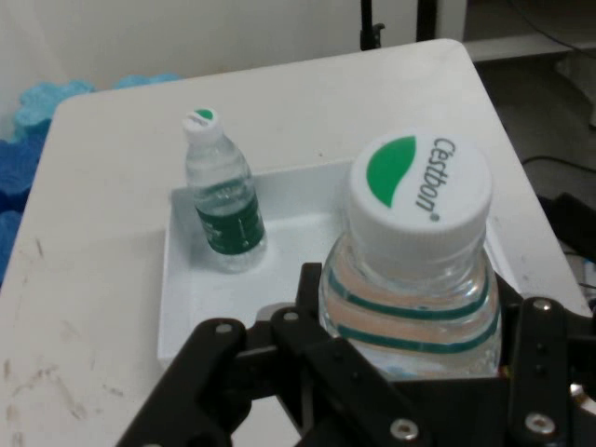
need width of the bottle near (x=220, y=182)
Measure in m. 0.056
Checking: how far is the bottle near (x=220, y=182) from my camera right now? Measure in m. 0.495
